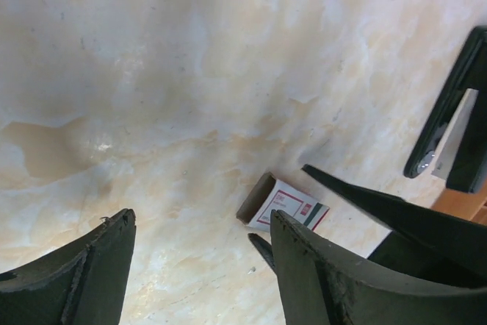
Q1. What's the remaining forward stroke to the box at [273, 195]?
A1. 5.2 cm

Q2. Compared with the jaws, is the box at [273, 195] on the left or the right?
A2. right

